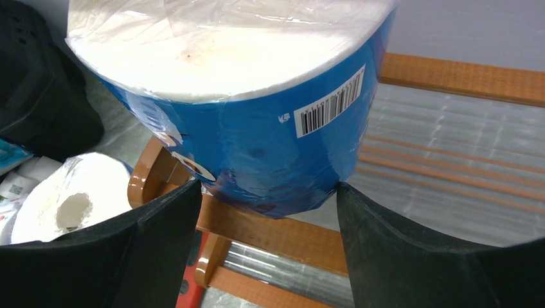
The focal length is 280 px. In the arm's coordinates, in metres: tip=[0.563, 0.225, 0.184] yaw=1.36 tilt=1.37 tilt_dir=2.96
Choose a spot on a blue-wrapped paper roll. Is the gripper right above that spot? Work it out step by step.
Blue-wrapped paper roll: pixel (257, 128)
Going straight down, the gripper lands at: (266, 187)
Gap right in the image ~ 0.013 m (measured parallel to the ground, though from here the point appears left of the landing spot)
Gap up in the image ~ -0.012 m (measured parallel to the ground, though from here the point appears above the landing spot)
Image right, in the arm's axes = (cos(yaw), sin(yaw)) = (cos(1.36), sin(1.36)) = (0.209, 0.978)
Image up, in the arm's axes = (-sin(yaw), cos(yaw)) = (-0.978, 0.209)
Move = gap right * image right + gap up * image up = 0.013 * (0.209, 0.978) + (-0.012) * (-0.978, 0.209) = (0.014, 0.010) m
Goal = tip + move = (0.563, 0.225) + (0.014, 0.010) = (0.577, 0.235) m
Distance to move = sqrt(0.014**2 + 0.010**2) = 0.017 m
Lined up (within 0.02 m)? 0.017 < 0.02, so yes
